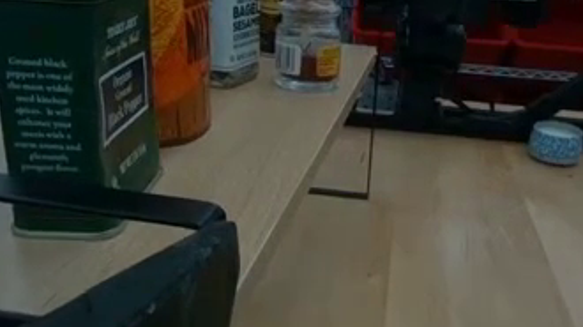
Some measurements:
Query: Depth to the point at column 198, row 175, please. Tell me briefly.
Result: 23.4 cm, roughly.
Query: Which is closer to where the photo was taken from, the point at column 564, row 158 or the point at column 486, row 2? Tell me briefly.
Result: That's the point at column 486, row 2.
Query: State how much farther from the camera the point at column 460, row 34 is than the point at column 439, row 193. Tell me briefly.
Result: About 11.3 cm.
Query: Where along the depth axis is the point at column 396, row 205, counting from the camera? Tell me briefly.
Result: 54.5 cm.
Query: Give me the direct distance from the point at column 396, row 205 to the point at column 564, row 158. Tell me briefly.
Result: ~25.1 cm
Query: what is distance of the point at column 348, row 262 to the camera
Tell me briefly.
Result: It's about 45.0 cm away.
Query: how far away is the point at column 486, row 2 from the point at column 198, row 175
Tell me briefly.
Result: ~40.6 cm
Query: Roughly how far is the point at column 460, row 34 from the point at column 439, row 193 in the actual scene? Tell me briefly.
Result: roughly 23.0 cm
